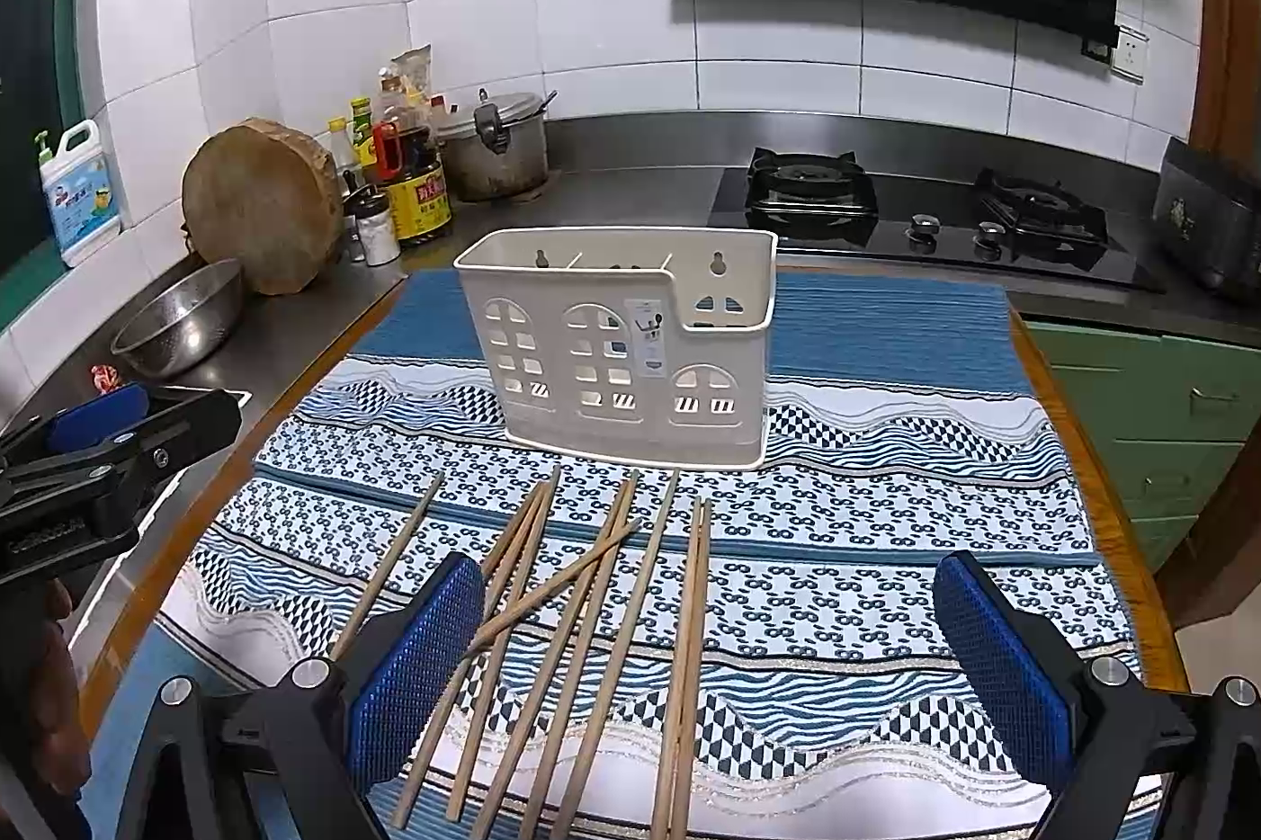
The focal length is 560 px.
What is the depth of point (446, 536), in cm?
32.8
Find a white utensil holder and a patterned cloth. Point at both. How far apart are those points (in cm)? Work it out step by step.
White utensil holder: at (622, 344), depth: about 31.5 cm
Patterned cloth: at (847, 741), depth: about 22.0 cm
Gap in the image plane: about 22.5 cm
Depth gap = 31.5 - 22.0 = 9.5 cm
Straight-line distance = sqrt(gap in the image plane^2 + depth gap^2) = sqrt(22.5^2 + 9.5^2) = 24.4 cm
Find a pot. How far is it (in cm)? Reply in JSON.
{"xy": [492, 148], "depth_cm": 82.0}
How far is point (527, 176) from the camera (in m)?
0.959
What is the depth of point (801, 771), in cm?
21.1
